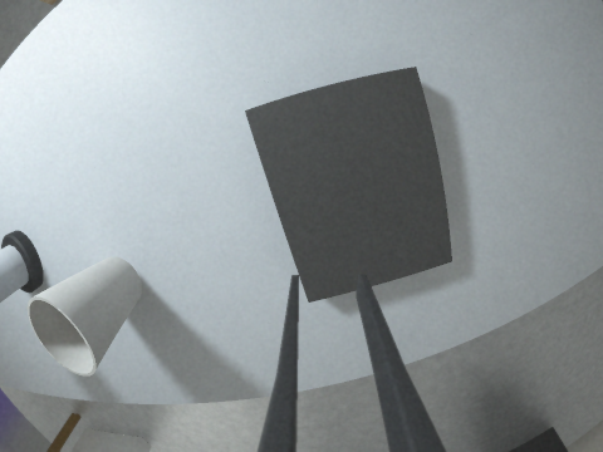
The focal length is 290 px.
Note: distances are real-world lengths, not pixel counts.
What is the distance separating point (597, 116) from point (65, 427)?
3.110 metres

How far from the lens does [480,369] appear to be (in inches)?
45.28

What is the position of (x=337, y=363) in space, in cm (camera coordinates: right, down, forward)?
(4.0, 15.5, 29.5)

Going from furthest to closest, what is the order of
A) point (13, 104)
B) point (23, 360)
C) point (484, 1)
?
point (23, 360) > point (13, 104) > point (484, 1)

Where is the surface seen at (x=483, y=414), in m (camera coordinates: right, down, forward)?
(1.171, 1.222, 1.300)

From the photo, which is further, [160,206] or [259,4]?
[160,206]

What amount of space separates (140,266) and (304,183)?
195 millimetres

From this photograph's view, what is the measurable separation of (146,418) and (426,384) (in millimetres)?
1706

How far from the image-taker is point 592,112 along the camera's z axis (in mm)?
192

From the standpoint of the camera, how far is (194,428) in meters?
1.358

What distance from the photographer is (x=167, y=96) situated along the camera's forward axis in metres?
0.212

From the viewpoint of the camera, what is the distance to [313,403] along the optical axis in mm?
1216

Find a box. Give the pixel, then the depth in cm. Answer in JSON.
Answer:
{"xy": [356, 181], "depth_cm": 20.4}

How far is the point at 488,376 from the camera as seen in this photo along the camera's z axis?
3.839 ft

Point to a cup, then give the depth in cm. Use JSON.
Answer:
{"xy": [89, 312], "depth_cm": 17.9}

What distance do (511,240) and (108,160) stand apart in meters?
0.417

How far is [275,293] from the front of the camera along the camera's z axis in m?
0.267

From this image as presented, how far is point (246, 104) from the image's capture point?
0.215m
